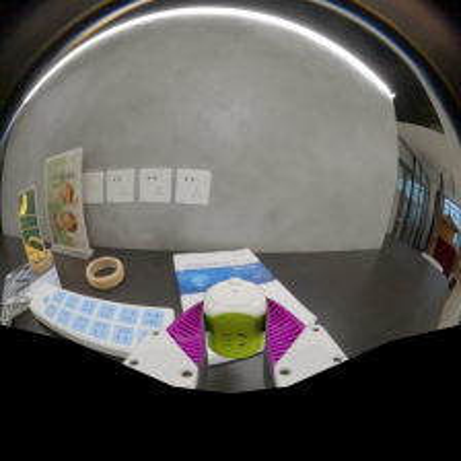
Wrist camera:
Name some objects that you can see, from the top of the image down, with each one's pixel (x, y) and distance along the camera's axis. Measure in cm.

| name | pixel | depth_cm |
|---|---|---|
| white wall socket | [91, 182] | 38.3 |
| white wall socket | [155, 184] | 42.8 |
| white wall socket | [120, 184] | 40.7 |
| white wall socket | [192, 186] | 44.9 |
| blue and white book | [196, 272] | 38.9 |
| beige tape roll | [114, 280] | 31.6 |

